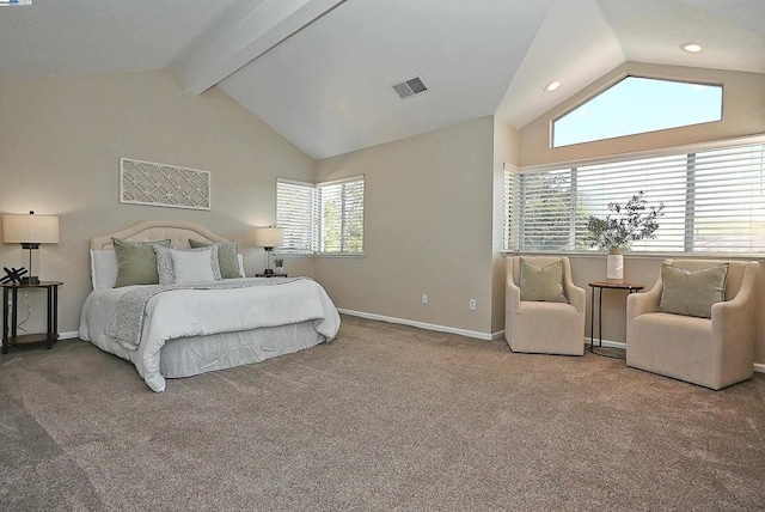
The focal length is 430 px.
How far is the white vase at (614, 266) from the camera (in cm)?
422.3
